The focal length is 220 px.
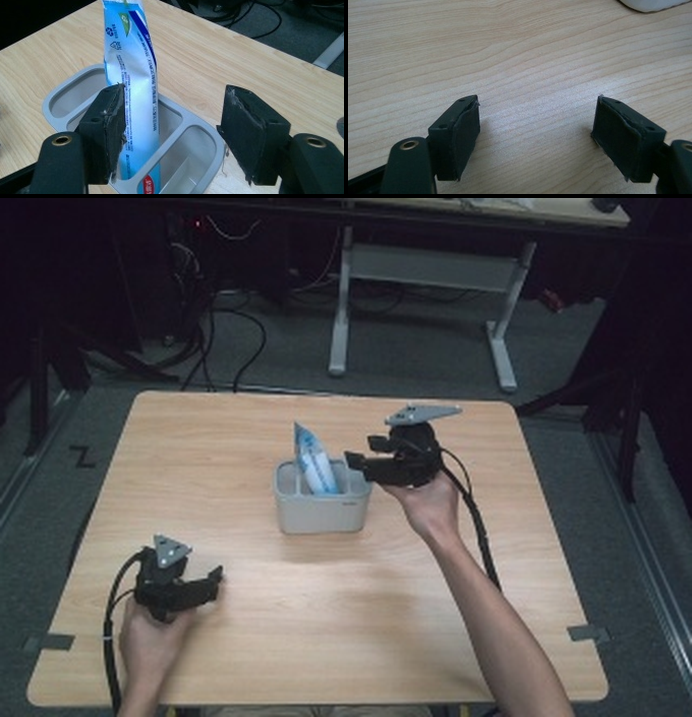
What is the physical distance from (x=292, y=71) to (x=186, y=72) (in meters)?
0.16

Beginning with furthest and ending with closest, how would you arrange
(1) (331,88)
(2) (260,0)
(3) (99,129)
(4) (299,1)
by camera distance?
(2) (260,0)
(4) (299,1)
(1) (331,88)
(3) (99,129)

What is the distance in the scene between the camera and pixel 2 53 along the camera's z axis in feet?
1.32

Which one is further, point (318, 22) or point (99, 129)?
point (318, 22)

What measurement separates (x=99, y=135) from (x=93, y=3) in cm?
51.7

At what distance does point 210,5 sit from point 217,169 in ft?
5.33

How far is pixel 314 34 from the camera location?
4.730 feet

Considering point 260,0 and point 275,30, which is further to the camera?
point 260,0

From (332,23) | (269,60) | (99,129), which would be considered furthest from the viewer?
(332,23)

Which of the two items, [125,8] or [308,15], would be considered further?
[308,15]

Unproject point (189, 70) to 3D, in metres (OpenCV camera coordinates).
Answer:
(0.028, -0.043, 0.359)

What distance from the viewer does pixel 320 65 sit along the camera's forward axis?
1.21 meters

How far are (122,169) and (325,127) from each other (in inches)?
10.11

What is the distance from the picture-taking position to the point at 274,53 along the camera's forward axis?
381mm

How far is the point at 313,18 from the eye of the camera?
1.54 m

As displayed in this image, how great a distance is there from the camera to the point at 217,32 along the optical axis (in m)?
0.42

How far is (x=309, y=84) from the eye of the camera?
33.7 centimetres

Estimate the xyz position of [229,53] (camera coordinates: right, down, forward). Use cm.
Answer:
(9.7, -7.5, 38.3)

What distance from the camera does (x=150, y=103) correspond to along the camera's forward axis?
16.9 cm

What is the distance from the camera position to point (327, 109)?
1.010 ft

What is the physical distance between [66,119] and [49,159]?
4.86 inches

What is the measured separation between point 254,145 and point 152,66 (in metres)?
0.10

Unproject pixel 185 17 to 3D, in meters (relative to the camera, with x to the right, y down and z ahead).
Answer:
(0.027, -0.163, 0.455)
